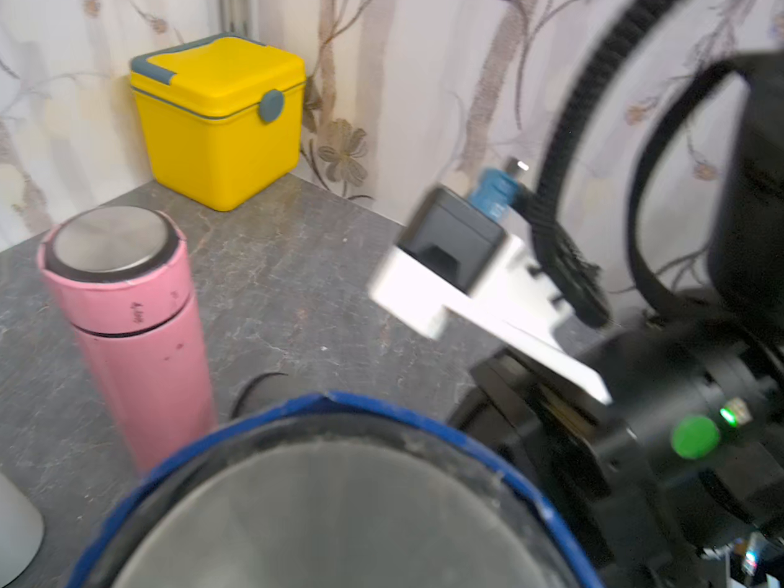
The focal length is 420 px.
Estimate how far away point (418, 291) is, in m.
0.145
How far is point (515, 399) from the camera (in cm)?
16.1
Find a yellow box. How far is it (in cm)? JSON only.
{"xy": [218, 90], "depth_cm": 51.0}
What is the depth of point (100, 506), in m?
0.326
